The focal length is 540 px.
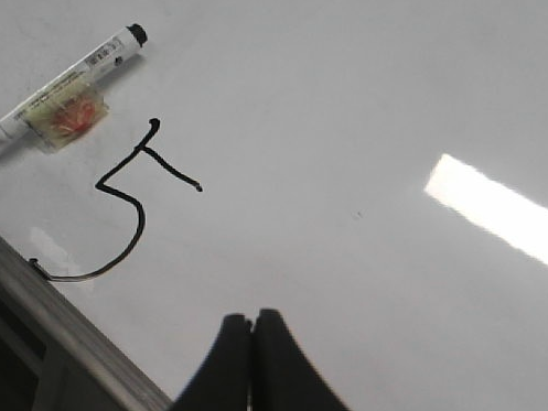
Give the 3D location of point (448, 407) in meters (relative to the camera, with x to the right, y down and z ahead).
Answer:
(0.085, 0.098, 0.267)

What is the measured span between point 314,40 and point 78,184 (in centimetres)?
18.0

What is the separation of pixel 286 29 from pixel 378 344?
212 millimetres

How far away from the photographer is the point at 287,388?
8.3cm

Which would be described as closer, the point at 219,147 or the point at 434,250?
the point at 434,250

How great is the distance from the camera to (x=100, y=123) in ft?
1.190

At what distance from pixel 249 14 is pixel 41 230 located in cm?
20.0

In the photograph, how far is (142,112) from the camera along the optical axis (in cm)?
36.1

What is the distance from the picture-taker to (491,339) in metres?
0.273

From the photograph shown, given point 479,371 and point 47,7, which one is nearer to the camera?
point 479,371

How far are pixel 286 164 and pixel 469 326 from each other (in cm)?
13.5

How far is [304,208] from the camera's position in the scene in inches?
12.42

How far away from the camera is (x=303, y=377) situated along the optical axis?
3.40 inches

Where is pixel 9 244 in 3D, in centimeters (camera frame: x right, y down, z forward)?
(-16.3, 2.4, 33.1)

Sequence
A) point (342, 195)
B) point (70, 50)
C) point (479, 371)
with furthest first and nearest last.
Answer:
point (70, 50)
point (342, 195)
point (479, 371)

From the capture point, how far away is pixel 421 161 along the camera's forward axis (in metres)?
0.312

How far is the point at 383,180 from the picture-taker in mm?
312

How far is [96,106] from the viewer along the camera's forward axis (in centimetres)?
36.0

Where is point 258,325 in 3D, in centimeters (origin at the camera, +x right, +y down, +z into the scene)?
(-0.3, 2.4, 10.7)

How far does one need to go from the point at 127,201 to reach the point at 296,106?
0.122 metres

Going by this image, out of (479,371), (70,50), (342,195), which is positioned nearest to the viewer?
(479,371)

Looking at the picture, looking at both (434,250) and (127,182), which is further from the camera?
(127,182)

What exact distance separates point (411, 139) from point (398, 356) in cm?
12.3
